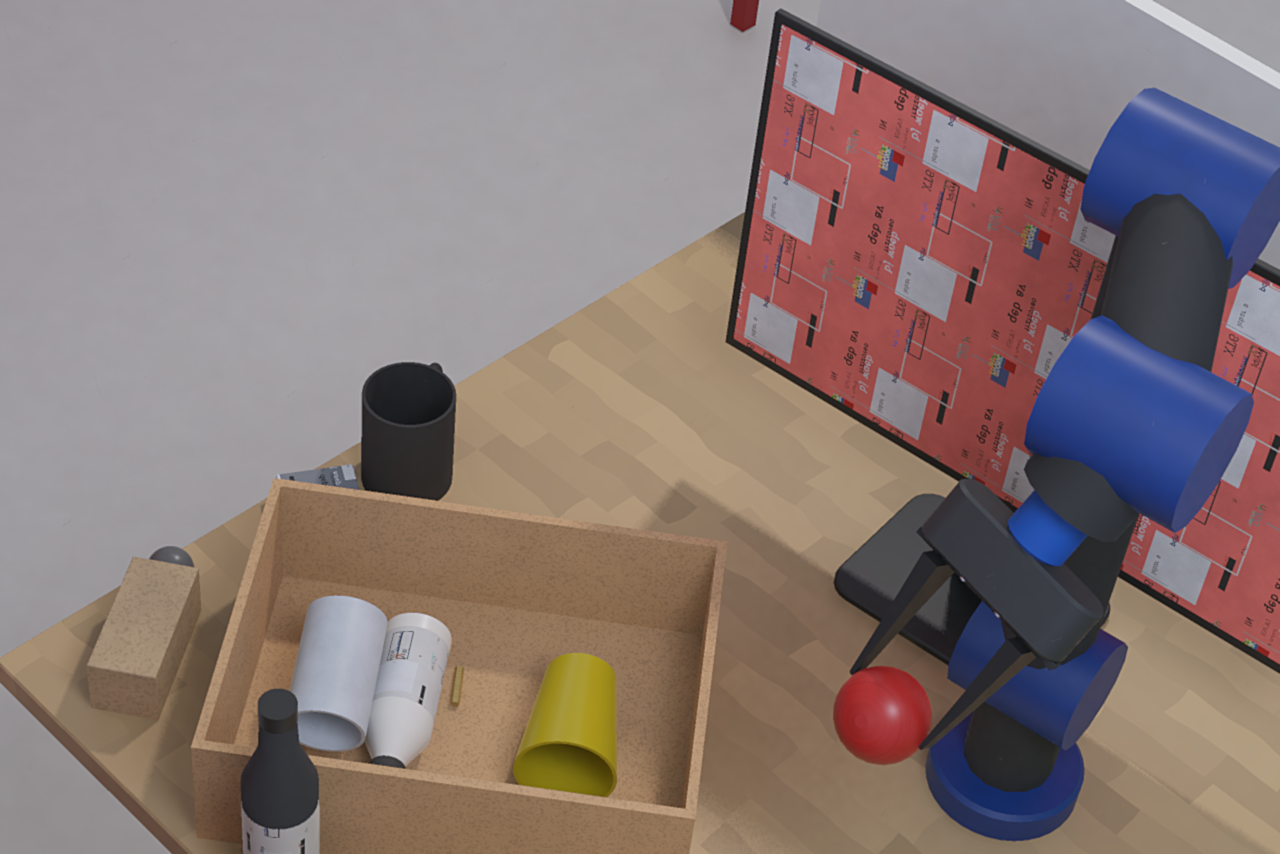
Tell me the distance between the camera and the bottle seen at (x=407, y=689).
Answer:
About 2.07 meters.
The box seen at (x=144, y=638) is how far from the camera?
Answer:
About 2.09 meters.
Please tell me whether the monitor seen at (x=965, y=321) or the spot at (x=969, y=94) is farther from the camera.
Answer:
The spot at (x=969, y=94).
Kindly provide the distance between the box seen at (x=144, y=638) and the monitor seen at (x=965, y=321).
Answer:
About 0.75 meters.
